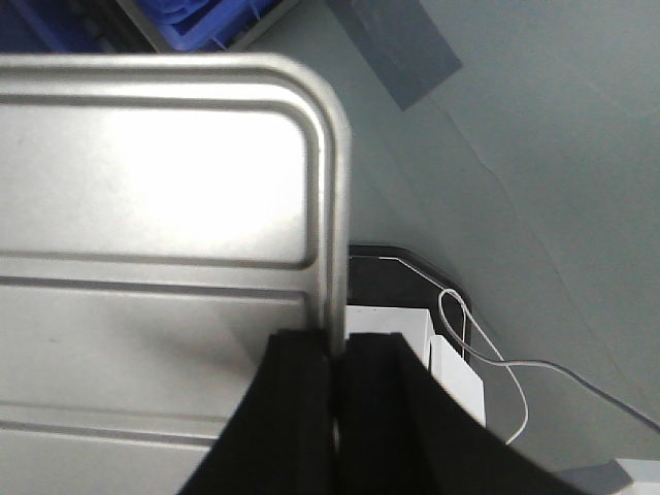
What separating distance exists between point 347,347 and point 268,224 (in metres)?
0.031

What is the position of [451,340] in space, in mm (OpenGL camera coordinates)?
(272, -245, -1140)

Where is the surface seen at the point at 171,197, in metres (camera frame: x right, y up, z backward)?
(-0.035, 0.007, -0.112)

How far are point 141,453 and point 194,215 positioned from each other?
2.84 inches

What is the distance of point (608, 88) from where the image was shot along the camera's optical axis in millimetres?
922

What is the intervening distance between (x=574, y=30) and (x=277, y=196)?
98.1 centimetres

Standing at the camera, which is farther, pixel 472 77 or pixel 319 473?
pixel 472 77

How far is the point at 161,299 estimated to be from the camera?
0.120 meters

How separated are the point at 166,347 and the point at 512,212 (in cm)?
90.4

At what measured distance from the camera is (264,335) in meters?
0.120

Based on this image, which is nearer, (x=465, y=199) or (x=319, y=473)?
(x=319, y=473)

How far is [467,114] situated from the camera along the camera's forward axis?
91.4cm

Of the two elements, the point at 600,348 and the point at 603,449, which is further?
the point at 603,449

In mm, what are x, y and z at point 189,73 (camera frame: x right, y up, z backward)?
(-30, 34, -110)

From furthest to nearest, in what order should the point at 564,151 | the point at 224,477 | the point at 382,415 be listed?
1. the point at 564,151
2. the point at 382,415
3. the point at 224,477

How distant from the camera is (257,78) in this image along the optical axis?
10.9 cm

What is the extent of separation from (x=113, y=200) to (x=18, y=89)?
0.108 ft

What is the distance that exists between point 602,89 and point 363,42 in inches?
17.58

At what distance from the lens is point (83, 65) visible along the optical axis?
11.1 cm

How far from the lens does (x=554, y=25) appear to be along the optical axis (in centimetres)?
89.7

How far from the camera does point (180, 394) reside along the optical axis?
130mm

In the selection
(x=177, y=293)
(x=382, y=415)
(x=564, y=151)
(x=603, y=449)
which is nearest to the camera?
(x=382, y=415)

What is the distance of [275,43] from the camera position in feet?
3.651
